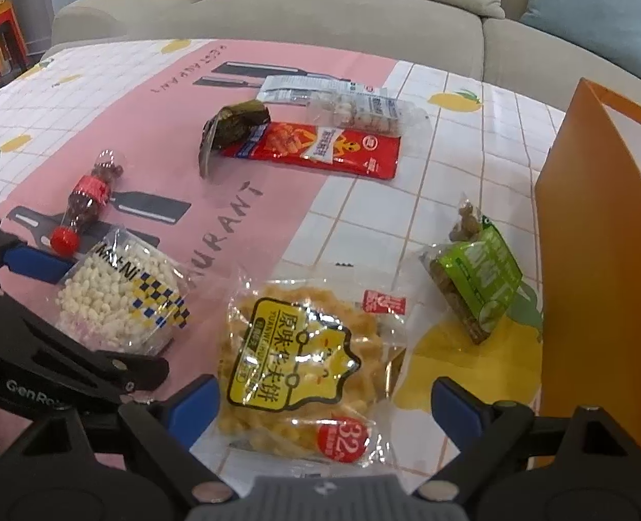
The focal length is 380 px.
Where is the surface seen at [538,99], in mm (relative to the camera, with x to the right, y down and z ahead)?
(321, -247, 473)

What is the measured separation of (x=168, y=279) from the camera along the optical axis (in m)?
0.211

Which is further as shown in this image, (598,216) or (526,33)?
(526,33)

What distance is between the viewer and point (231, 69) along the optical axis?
44.6 cm

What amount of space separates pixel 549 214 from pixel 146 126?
379mm

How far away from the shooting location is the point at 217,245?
0.812 feet

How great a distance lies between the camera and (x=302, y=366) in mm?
162

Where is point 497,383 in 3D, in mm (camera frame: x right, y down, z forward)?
(99, 67, 191)

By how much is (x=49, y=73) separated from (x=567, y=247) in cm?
80.2

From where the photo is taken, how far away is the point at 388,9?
655 mm

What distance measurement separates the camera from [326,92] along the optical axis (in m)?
0.374

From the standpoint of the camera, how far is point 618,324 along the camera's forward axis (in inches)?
5.11

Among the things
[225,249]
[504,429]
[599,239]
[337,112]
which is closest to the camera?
[504,429]

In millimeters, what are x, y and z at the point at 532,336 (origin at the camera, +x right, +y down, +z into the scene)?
(132, 45, 210)

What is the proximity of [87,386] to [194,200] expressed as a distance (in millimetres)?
188

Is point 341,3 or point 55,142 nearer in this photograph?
point 55,142

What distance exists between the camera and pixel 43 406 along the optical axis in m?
0.096

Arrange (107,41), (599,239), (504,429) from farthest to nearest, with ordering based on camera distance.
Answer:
1. (107,41)
2. (599,239)
3. (504,429)

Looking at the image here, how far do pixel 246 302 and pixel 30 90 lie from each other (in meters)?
0.636

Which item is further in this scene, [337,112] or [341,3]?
[341,3]

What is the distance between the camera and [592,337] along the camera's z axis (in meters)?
0.150

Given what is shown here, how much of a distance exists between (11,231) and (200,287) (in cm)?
20.4

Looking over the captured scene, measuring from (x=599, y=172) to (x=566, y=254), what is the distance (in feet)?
0.189
